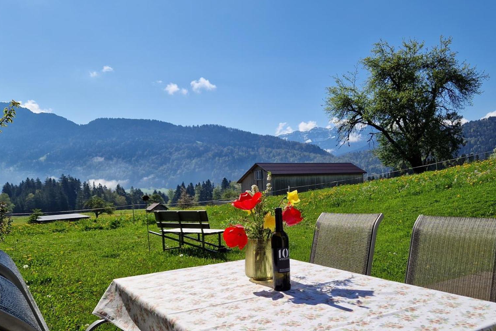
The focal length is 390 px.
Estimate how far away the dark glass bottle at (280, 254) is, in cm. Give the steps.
Endpoints: (278, 207), (282, 291)
Actual size ≈ 36.9 cm
Apparent size = √((282 − 278)² + (291 − 207)²) = 84 px
Distance = focal length × actual size / apparent size = 390 × 36.9 / 84 = 171.3 cm
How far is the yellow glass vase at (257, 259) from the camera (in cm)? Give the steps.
Endpoints: (258, 238), (258, 280)
Actual size ≈ 20.3 cm
Apparent size = 280 − 238 = 42 px
Distance = focal length × actual size / apparent size = 390 × 20.3 / 42 = 188.5 cm
